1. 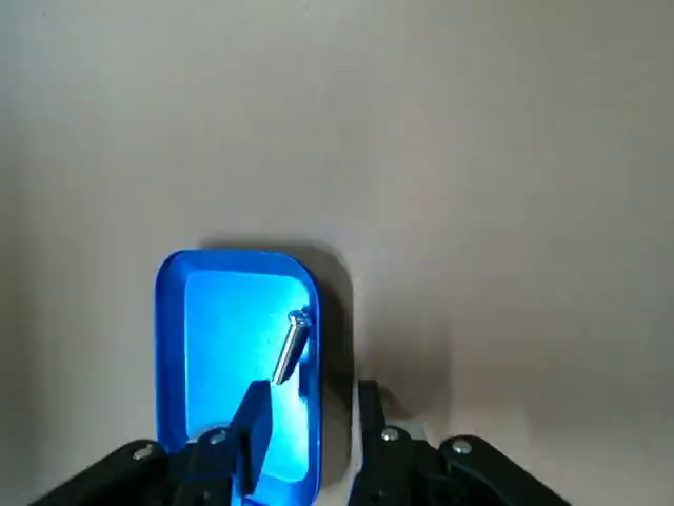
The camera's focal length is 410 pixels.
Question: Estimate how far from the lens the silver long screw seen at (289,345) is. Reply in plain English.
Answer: The camera is 16.3 cm from the silver long screw seen at (289,345).

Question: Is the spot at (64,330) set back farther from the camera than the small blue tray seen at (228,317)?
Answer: Yep

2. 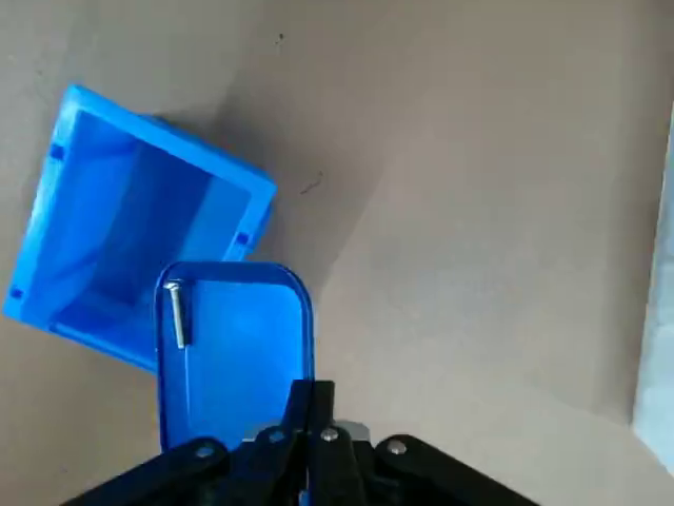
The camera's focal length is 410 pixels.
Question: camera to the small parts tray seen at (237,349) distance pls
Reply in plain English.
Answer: Somewhere near 17.8 cm.

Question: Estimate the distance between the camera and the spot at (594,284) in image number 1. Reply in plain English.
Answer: The depth is 12.5 cm.

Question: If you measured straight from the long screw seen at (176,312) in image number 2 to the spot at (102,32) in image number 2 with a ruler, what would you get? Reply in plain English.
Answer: Roughly 20.3 cm in a straight line.

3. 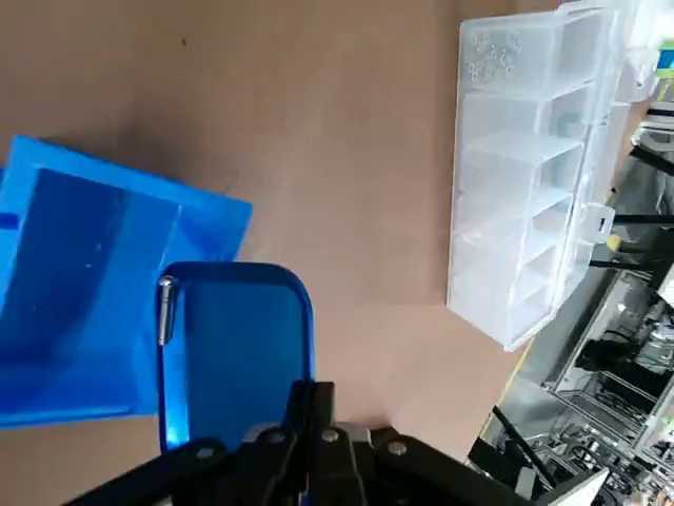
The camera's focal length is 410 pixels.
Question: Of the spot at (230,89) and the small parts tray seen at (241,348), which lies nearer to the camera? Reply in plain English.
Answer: The nearer one is the small parts tray seen at (241,348).

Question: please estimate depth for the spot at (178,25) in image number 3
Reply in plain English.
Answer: 24.7 cm.

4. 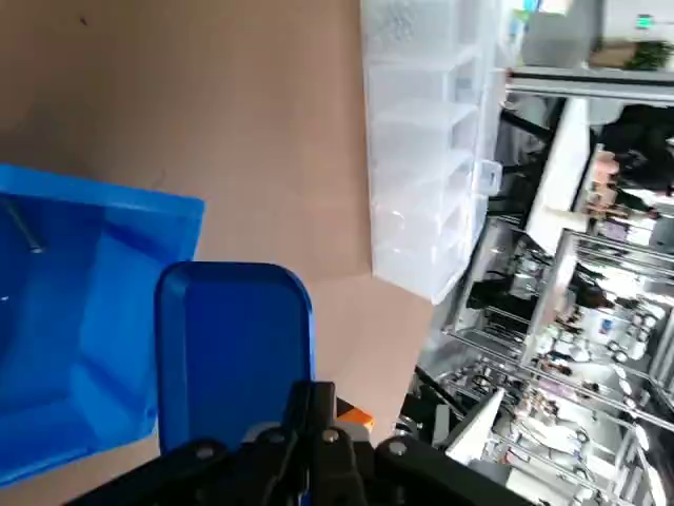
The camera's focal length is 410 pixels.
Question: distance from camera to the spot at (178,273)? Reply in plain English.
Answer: 17.5 cm.

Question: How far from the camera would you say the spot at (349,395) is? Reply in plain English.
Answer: About 63.7 cm from the camera.

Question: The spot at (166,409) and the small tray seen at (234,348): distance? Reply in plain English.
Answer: I get 3.9 cm.

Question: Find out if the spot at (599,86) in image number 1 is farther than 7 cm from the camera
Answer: Yep

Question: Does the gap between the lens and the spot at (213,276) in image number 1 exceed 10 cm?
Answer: Yep

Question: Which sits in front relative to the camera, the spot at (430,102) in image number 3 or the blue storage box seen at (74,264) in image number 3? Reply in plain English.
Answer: The blue storage box seen at (74,264) in image number 3 is closer.

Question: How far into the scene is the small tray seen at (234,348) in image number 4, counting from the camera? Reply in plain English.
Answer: 17.3 cm or so.

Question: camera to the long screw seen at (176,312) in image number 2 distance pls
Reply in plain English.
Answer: Roughly 17.9 cm.

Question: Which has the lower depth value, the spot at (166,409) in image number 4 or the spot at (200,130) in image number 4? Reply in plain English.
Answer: The spot at (166,409) in image number 4 is closer.

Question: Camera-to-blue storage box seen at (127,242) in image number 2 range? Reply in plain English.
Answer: Around 30.1 cm.

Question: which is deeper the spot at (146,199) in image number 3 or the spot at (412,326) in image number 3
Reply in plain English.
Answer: I'd go with the spot at (412,326) in image number 3.

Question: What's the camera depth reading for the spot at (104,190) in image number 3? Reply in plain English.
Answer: 25.4 cm from the camera.

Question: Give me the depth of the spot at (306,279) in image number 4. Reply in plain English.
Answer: Maybe 45.4 cm.

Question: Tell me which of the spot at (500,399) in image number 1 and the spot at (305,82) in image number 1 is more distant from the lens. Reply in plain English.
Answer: Looks like the spot at (305,82) in image number 1.

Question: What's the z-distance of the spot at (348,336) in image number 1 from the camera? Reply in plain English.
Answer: I'd say 16.4 cm.

